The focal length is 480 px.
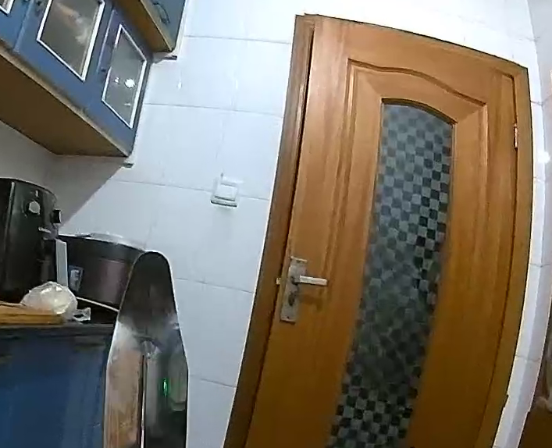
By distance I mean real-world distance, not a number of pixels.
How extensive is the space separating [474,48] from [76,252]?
5.151 feet

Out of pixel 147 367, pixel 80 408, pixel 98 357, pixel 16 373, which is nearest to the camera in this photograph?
pixel 147 367

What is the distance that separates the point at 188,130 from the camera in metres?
1.623

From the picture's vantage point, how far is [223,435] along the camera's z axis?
4.615 ft

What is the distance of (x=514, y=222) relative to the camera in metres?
1.488

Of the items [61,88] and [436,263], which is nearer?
[61,88]

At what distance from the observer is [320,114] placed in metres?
1.489

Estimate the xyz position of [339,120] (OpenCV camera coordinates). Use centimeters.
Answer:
(20.8, -32.9, 149.1)

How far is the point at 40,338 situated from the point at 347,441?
970 millimetres

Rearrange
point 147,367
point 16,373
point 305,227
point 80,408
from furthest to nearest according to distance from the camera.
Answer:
1. point 305,227
2. point 80,408
3. point 16,373
4. point 147,367

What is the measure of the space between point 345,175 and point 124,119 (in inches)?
28.28

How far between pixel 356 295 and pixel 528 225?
0.685m

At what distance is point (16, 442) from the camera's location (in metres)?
0.704

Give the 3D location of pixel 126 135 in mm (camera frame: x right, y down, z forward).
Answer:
(-480, -310, 1542)

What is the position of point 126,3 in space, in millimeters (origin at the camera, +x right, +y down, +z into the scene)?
(-403, -710, 1343)

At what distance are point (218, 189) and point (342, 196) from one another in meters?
0.407

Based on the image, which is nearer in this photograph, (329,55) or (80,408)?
(80,408)

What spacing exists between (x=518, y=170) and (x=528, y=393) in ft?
2.364

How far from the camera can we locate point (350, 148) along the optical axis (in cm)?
147.6

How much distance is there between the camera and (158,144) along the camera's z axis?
161.8cm

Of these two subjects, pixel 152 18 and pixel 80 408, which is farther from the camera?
pixel 152 18

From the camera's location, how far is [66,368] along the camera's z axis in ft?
2.901

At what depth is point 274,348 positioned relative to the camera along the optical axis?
4.380ft
